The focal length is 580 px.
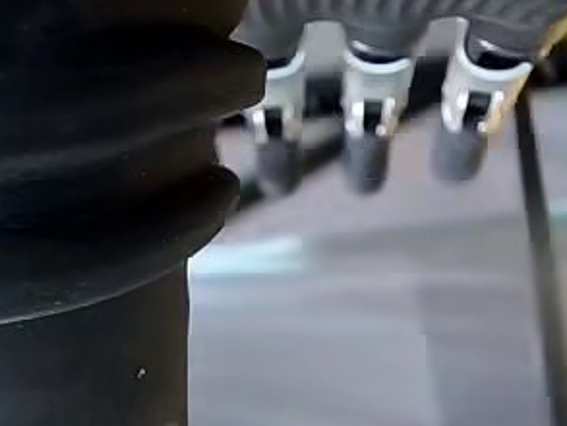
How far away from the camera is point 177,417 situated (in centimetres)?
10.0

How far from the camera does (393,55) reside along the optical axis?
15.0 centimetres

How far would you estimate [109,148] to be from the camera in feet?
0.19

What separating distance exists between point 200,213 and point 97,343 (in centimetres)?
2.7

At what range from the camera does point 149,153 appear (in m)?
0.07

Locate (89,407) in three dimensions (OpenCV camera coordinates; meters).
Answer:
(-0.030, 0.031, 0.089)

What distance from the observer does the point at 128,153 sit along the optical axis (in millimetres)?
63

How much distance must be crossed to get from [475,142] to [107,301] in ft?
0.43

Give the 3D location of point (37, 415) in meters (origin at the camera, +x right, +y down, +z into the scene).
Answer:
(-0.037, 0.031, 0.086)

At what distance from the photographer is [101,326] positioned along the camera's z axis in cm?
8.1

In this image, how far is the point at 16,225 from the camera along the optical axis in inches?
2.50

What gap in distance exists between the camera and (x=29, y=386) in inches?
3.30

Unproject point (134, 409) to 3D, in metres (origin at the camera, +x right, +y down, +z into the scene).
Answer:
(-0.024, 0.032, 0.092)

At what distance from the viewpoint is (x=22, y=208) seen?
62 mm
